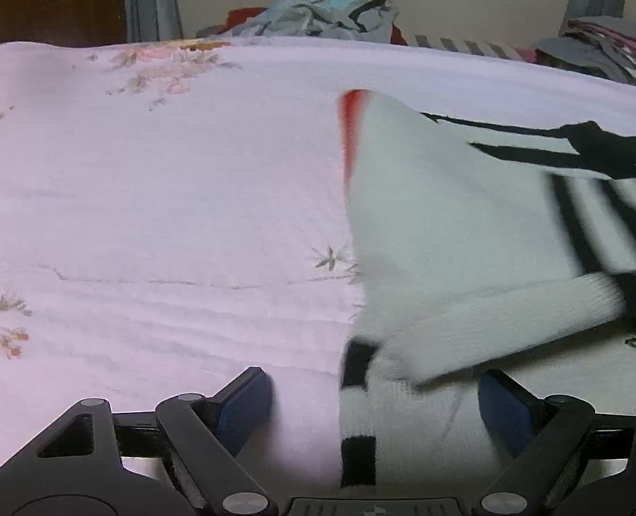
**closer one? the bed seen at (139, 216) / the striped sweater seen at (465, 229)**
The striped sweater.

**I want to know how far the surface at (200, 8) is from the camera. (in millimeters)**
1591 millimeters.

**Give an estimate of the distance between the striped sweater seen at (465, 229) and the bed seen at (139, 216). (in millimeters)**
169 millimeters.

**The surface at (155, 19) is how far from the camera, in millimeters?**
1506 millimeters.

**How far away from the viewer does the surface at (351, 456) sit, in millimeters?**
128 millimeters.

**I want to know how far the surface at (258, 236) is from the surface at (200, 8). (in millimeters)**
1791 millimeters.

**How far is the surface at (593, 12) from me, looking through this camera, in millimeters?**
1354 millimeters.

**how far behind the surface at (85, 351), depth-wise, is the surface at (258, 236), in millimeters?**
49 millimeters.

